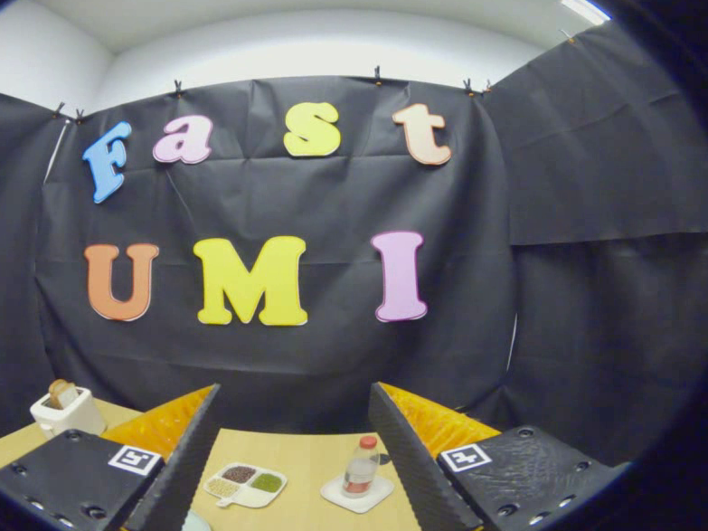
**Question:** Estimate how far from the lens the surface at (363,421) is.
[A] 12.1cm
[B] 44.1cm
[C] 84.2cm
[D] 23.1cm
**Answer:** [C]

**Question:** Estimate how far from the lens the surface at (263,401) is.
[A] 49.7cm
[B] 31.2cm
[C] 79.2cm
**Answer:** [C]

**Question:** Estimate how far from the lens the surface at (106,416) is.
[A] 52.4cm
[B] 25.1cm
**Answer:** [A]

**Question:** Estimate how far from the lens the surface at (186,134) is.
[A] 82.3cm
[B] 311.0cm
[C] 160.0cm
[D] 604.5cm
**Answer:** [A]

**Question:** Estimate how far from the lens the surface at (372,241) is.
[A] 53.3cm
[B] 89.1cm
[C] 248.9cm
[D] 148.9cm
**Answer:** [B]

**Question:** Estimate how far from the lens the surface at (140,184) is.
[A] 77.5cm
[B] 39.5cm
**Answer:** [A]

